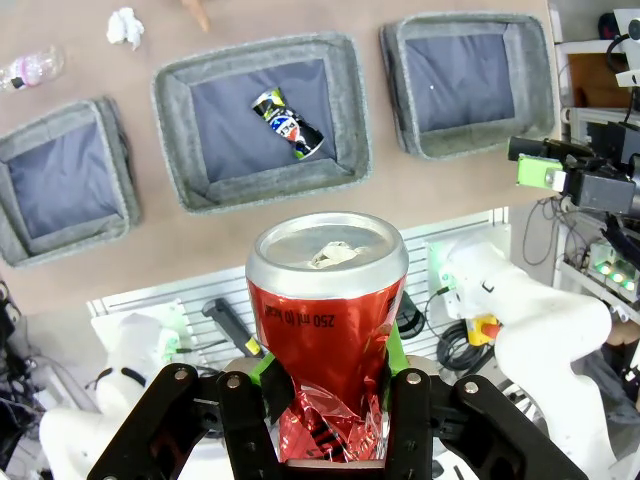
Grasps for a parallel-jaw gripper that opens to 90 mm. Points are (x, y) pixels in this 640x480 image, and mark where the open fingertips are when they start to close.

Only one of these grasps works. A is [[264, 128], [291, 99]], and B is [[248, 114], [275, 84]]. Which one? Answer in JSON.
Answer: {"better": "A", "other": "off_balance"}

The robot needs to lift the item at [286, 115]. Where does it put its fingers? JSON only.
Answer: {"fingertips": [[271, 137], [302, 109]]}

